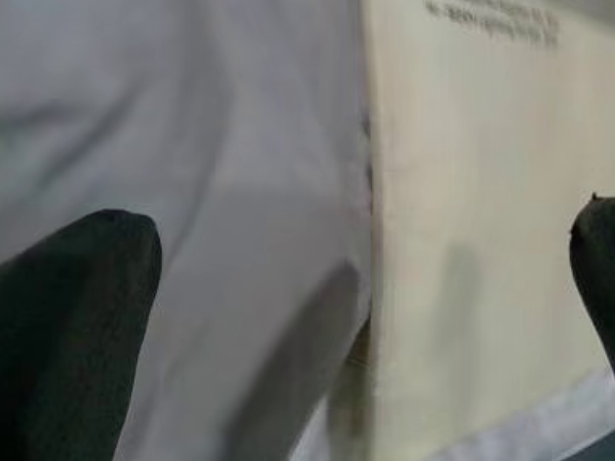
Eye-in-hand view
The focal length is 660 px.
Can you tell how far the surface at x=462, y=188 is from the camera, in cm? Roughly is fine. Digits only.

17

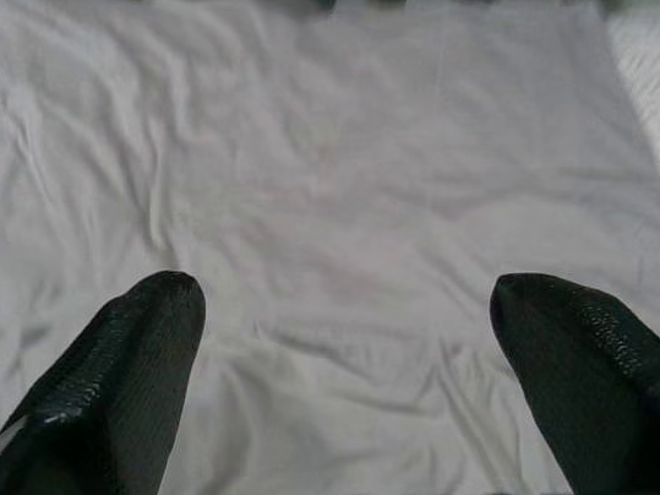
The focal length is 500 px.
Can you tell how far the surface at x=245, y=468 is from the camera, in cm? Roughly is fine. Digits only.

26

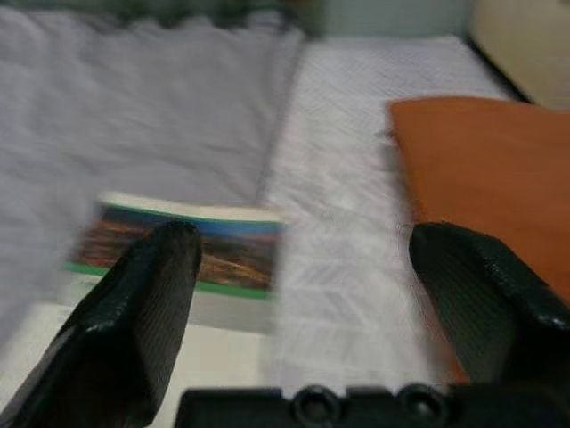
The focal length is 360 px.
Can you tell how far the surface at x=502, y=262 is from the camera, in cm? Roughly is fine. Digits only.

7

